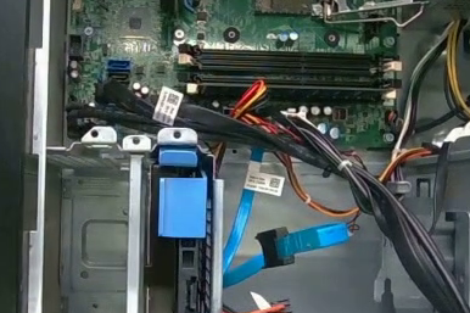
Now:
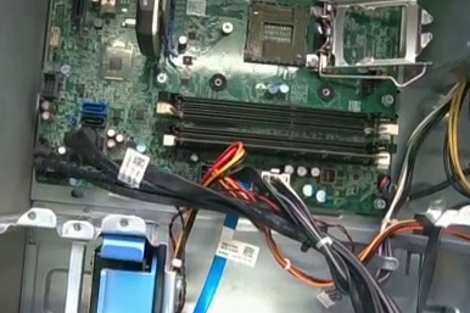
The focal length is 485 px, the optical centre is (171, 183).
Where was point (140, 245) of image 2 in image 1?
[193, 153]
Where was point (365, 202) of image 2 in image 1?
[375, 137]
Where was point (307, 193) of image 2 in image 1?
[321, 130]
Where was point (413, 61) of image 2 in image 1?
[411, 1]
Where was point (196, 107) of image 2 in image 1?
[213, 58]
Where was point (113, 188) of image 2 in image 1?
[149, 128]
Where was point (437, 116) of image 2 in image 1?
[435, 53]
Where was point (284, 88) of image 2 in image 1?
[293, 36]
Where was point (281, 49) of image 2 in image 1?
[288, 0]
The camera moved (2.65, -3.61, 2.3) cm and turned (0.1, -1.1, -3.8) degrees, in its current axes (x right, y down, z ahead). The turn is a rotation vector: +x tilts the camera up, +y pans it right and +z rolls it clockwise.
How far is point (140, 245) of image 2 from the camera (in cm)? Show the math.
In image 1: (193, 153)
Lens distortion: small
Without the rotation = (193, 153) rotated by (-0.1, 1.1, 3.8) degrees = (204, 156)
Disparity in y = 156 − 245 = -89 px
Pixels from centre = 156 − 183 = -27 px
Depth = (focal length × move down − pixels from centre × move ahead) / disparity = (485 × (-3.61) − (-27) × 2.3) / (-89) = (-1750.85 − (-62.1)) / (-89) = -1688.75 / (-89) = 19.0 cm
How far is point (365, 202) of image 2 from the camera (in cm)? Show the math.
In image 1: (375, 137)
Lens distortion: small
Without the rotation = (375, 137) rotated by (-0.1, 1.1, 3.8) degrees = (389, 152)
Disparity in y = 152 − 202 = -50 px
Pixels from centre = 152 − 183 = -31 px
Depth = (focal length × move down − pixels from centre × move ahead) / disparity = (485 × (-3.61) − (-31) × 2.3) / (-50) = (-1750.85 − (-71.3)) / (-50) = -1679.55 / (-50) = 33.6 cm
